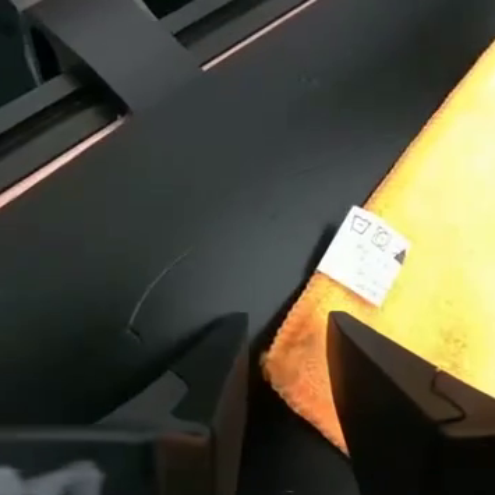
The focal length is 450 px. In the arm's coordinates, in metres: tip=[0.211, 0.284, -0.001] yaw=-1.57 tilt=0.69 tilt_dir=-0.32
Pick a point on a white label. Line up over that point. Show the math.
White label: at (367, 258)
Spot straight below the gripper: (278, 332)
Offset right in the picture ≈ 0.024 m
Offset up in the picture ≈ 0.020 m
Picture right, in the arm's axes = (cos(yaw), sin(yaw)) = (cos(-1.57), sin(-1.57)) = (0.001, -1.000)
Picture up, in the arm's axes = (-sin(yaw), cos(yaw)) = (1.000, 0.001)
Move = offset right × picture right + offset up × picture up = 0.024 × (0.001, -1.000) + 0.020 × (1.000, 0.001) = (0.020, -0.024) m
New position = tip + move = (0.211, 0.284) + (0.020, -0.024) = (0.231, 0.260) m
Distance to move = √(0.020² + (-0.024)²) = 0.031 m
Lined up before the move (within 0.02 m)? 0.031 ≥ 0.02, so no
